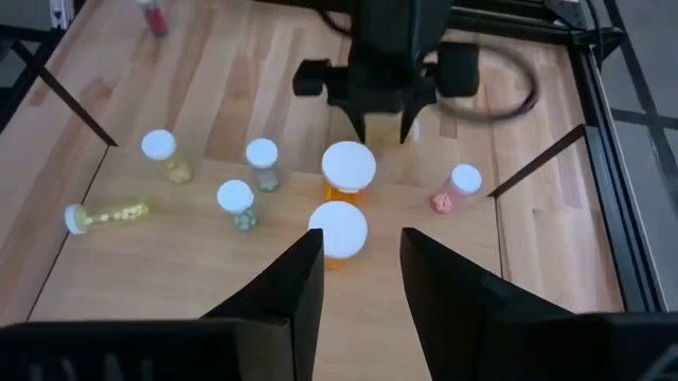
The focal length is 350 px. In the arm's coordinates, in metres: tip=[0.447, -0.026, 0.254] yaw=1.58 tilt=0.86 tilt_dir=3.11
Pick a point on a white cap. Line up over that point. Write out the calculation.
White cap: pixel (337, 217)
Going straight down, the gripper lands at: (333, 328)
Error right in the picture ≈ -0.001 m
Error up in the picture ≈ 0.072 m
Picture right, in the arm's axes = (cos(yaw), sin(yaw)) = (cos(1.58), sin(1.58)) = (-0.009, 1.000)
Picture up, in the arm's axes = (-sin(yaw), cos(yaw)) = (-1.000, -0.009)
Move = error right × picture right + error up × picture up = -0.001 × (-0.009, 1.000) + 0.072 × (-1.000, -0.009) = (-0.072, -0.002) m
Target = tip + move = (0.447, -0.026) + (-0.072, -0.002) = (0.375, -0.028) m
Length of the move = √((-0.072)² + (-0.002)²) = 0.072 m
Lined up before the move (within 0.02 m)? 0.072 ≥ 0.02, so no
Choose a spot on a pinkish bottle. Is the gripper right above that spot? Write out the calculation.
Pinkish bottle: pixel (462, 184)
Going straight down, the gripper lands at: (333, 328)
Error right in the picture ≈ 0.105 m
Error up in the picture ≈ 0.108 m
Picture right, in the arm's axes = (cos(yaw), sin(yaw)) = (cos(1.58), sin(1.58)) = (-0.009, 1.000)
Picture up, in the arm's axes = (-sin(yaw), cos(yaw)) = (-1.000, -0.009)
Move = error right × picture right + error up × picture up = 0.105 × (-0.009, 1.000) + 0.108 × (-1.000, -0.009) = (-0.109, 0.104) m
Target = tip + move = (0.447, -0.026) + (-0.109, 0.104) = (0.338, 0.078) m
Length of the move = √((-0.109)² + 0.104²) = 0.151 m
Lined up (within 0.02 m)? 0.151 ≥ 0.02, so no
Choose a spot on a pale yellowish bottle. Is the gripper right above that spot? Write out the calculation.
Pale yellowish bottle: pixel (86, 218)
Going straight down, the gripper lands at: (333, 328)
Error right in the picture ≈ -0.227 m
Error up in the picture ≈ 0.087 m
Picture right, in the arm's axes = (cos(yaw), sin(yaw)) = (cos(1.58), sin(1.58)) = (-0.009, 1.000)
Picture up, in the arm's axes = (-sin(yaw), cos(yaw)) = (-1.000, -0.009)
Move = error right × picture right + error up × picture up = -0.227 × (-0.009, 1.000) + 0.087 × (-1.000, -0.009) = (-0.085, -0.228) m
Target = tip + move = (0.447, -0.026) + (-0.085, -0.228) = (0.362, -0.254) m
Length of the move = √((-0.085)² + (-0.228)²) = 0.243 m
Lined up (within 0.02 m)? 0.243 ≥ 0.02, so no
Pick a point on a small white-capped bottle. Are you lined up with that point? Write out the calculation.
Small white-capped bottle: pixel (159, 142)
Going straight down, the gripper lands at: (333, 328)
Error right in the picture ≈ -0.151 m
Error up in the picture ≈ 0.134 m
Picture right, in the arm's axes = (cos(yaw), sin(yaw)) = (cos(1.58), sin(1.58)) = (-0.009, 1.000)
Picture up, in the arm's axes = (-sin(yaw), cos(yaw)) = (-1.000, -0.009)
Move = error right × picture right + error up × picture up = -0.151 × (-0.009, 1.000) + 0.134 × (-1.000, -0.009) = (-0.133, -0.152) m
Target = tip + move = (0.447, -0.026) + (-0.133, -0.152) = (0.314, -0.178) m
Length of the move = √((-0.133)² + (-0.152)²) = 0.202 m
Lined up (within 0.02 m)? 0.202 ≥ 0.02, so no
